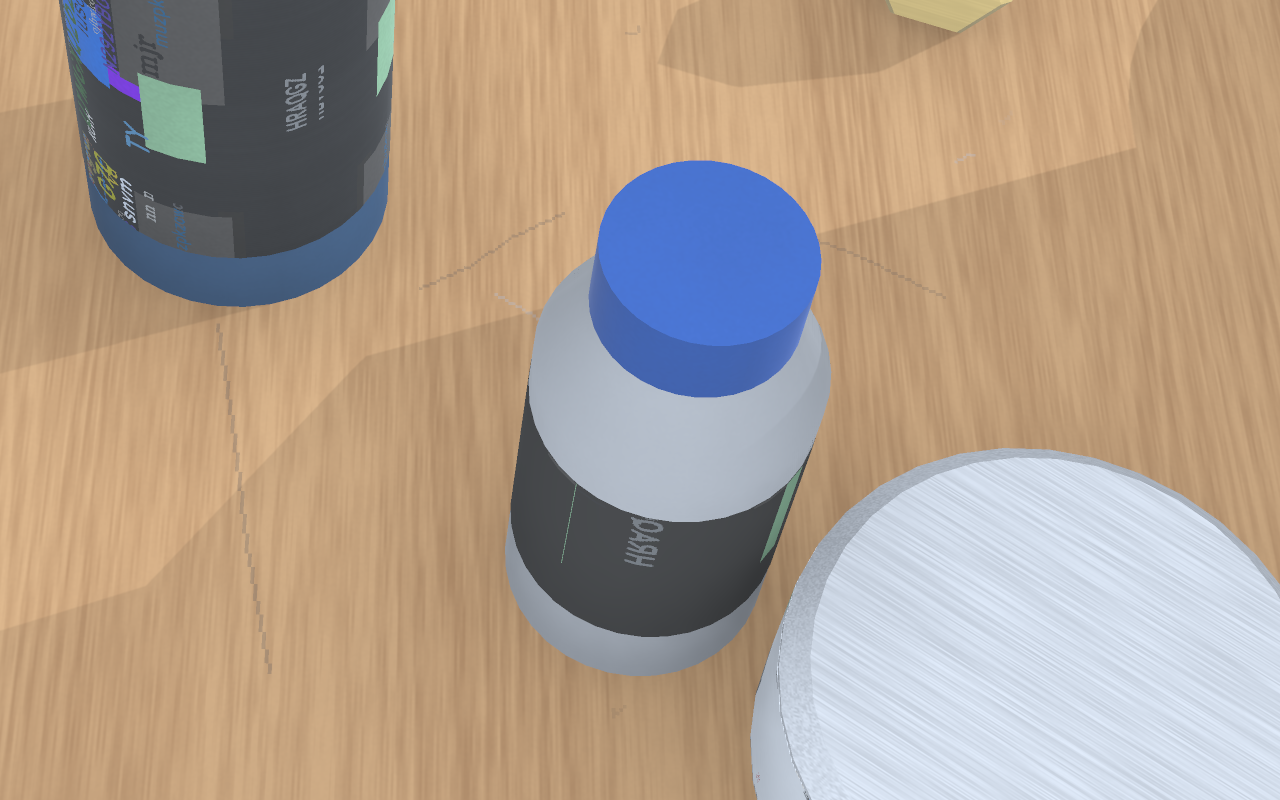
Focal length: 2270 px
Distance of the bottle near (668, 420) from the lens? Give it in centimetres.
30.8
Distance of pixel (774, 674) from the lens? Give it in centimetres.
33.9
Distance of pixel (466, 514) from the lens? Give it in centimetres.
37.8
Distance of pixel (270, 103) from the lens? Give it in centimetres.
34.8
